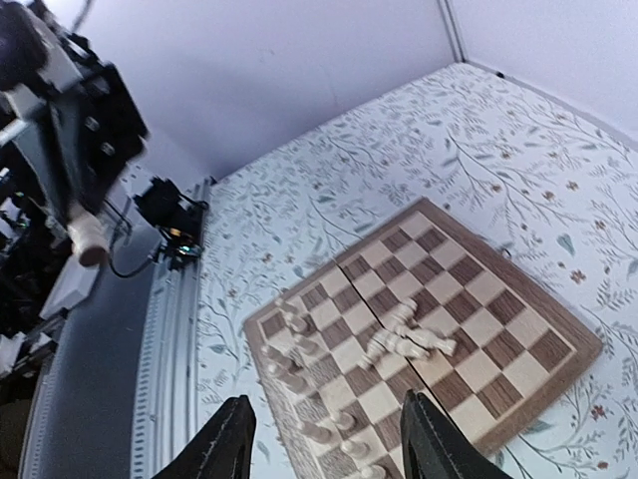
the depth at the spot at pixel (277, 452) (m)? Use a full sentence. Looking through the camera, the spot at pixel (277, 452) is about 0.302 m away.
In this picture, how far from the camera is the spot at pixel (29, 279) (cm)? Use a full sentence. The camera sees the spot at pixel (29, 279) at a depth of 258.3 cm.
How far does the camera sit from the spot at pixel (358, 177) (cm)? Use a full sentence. The camera is separated from the spot at pixel (358, 177) by 56.4 cm.
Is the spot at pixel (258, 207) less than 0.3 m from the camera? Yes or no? No.
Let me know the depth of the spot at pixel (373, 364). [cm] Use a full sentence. From the viewpoint of this photo, the spot at pixel (373, 364) is 30.4 cm away.
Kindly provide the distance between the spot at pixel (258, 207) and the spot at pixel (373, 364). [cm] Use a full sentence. A straight line from the spot at pixel (258, 207) to the spot at pixel (373, 364) would be 41.5 cm long.
